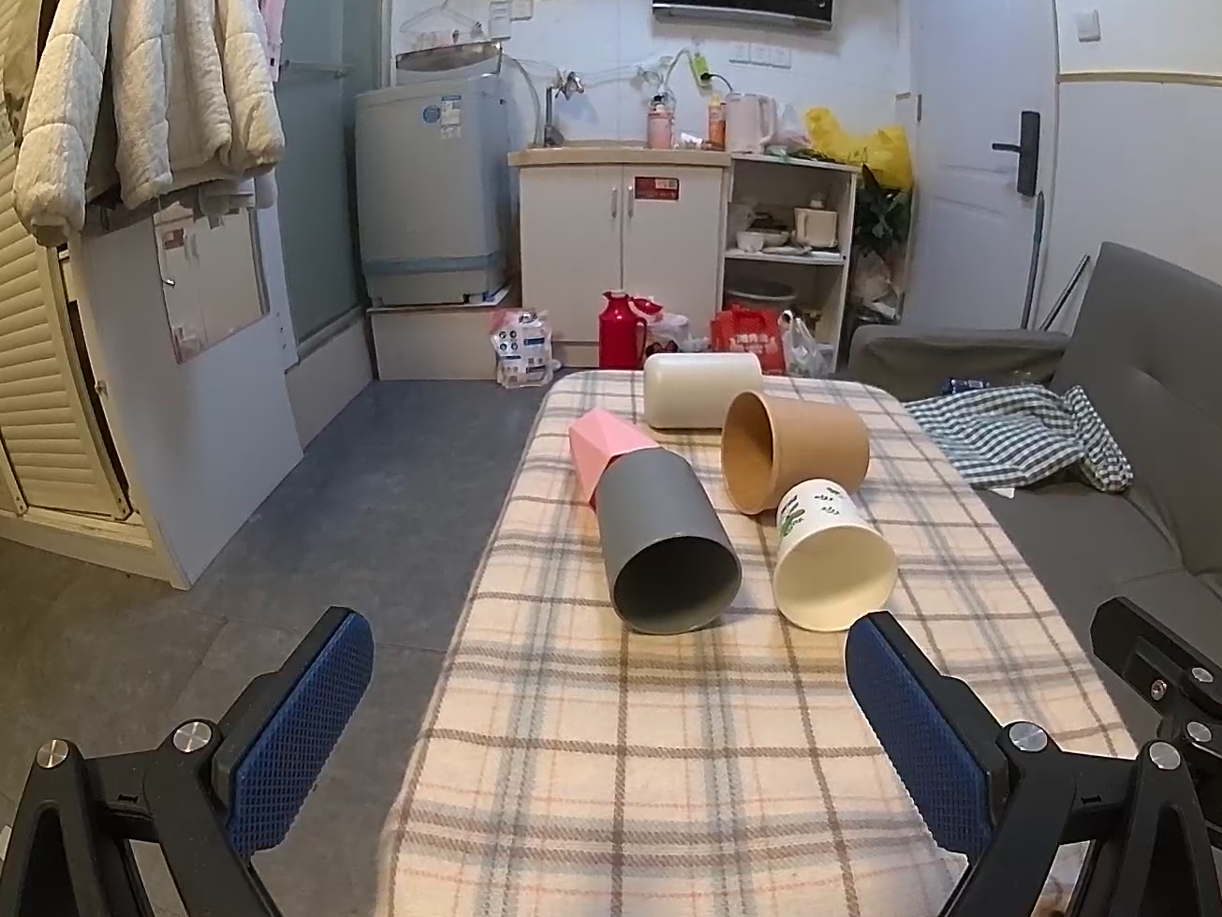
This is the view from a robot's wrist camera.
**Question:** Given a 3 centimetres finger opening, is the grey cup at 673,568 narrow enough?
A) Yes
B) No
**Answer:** B)

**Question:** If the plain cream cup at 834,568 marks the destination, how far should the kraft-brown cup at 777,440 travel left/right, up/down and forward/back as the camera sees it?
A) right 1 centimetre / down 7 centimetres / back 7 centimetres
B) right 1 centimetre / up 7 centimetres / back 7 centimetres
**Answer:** A)

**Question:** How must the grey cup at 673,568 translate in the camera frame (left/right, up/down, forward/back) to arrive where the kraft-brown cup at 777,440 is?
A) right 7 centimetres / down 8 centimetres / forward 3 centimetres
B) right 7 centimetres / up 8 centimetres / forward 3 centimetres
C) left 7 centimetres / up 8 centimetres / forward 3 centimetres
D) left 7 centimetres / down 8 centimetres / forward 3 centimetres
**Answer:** B)

